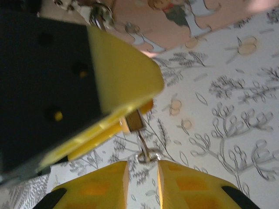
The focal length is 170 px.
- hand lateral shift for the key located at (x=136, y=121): left: 3 mm
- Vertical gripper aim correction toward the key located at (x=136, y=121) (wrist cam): up
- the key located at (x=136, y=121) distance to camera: 80 mm
